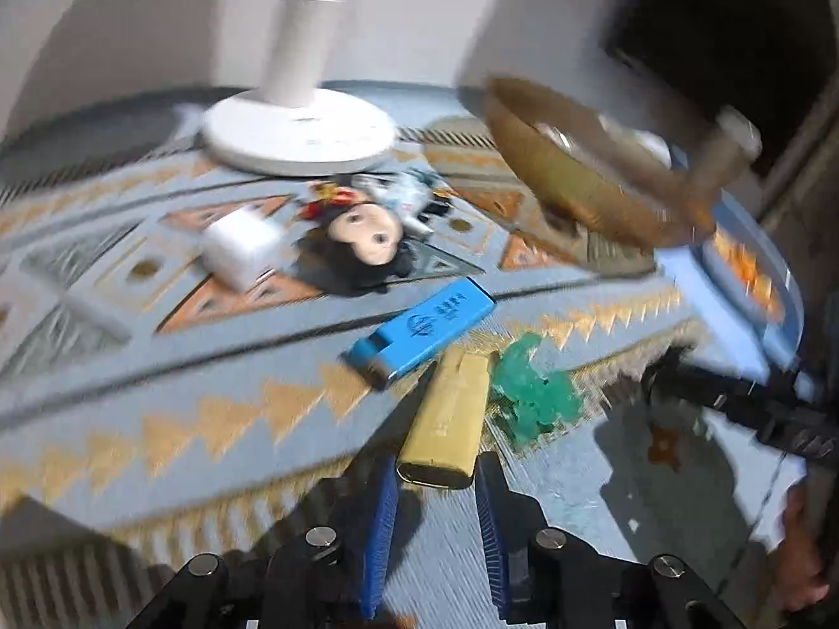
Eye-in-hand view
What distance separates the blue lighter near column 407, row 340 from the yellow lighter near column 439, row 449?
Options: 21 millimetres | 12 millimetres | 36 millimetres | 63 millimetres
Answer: 63 millimetres
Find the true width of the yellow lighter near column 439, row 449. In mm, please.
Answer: 22 millimetres
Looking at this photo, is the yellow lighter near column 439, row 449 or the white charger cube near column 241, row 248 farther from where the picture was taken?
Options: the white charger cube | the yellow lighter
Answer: the white charger cube
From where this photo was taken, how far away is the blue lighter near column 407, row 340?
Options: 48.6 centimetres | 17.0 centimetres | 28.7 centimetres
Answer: 17.0 centimetres
